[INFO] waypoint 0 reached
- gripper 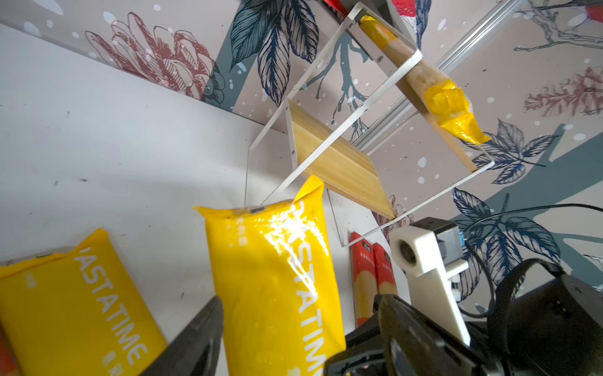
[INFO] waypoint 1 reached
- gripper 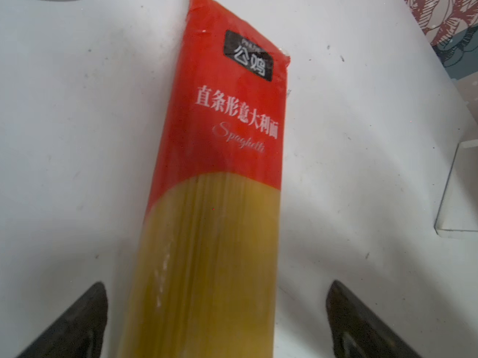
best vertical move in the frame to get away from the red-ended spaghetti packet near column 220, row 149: down
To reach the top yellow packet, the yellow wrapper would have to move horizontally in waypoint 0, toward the right.
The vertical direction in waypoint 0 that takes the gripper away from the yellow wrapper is up.
